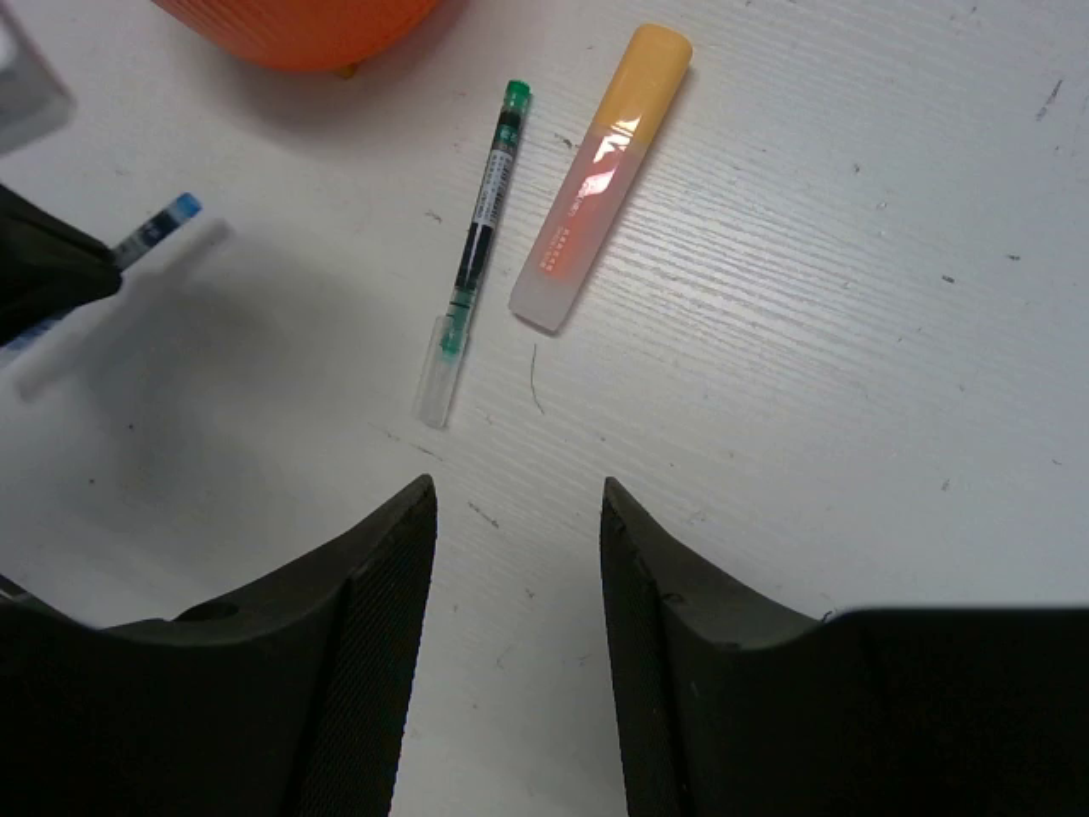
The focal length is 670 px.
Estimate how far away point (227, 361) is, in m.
0.30
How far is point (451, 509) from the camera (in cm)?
27.9
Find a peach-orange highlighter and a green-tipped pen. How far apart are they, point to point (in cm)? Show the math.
Peach-orange highlighter: pixel (601, 179), depth: about 25.1 cm
Green-tipped pen: pixel (475, 256), depth: about 26.8 cm
Offset across the image: about 5.5 cm
Depth offset = 26.8 - 25.1 = 1.7 cm
Straight-line distance = sqrt(offset across the image^2 + depth offset^2) = sqrt(5.5^2 + 1.7^2) = 5.8 cm
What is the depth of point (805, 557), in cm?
24.8
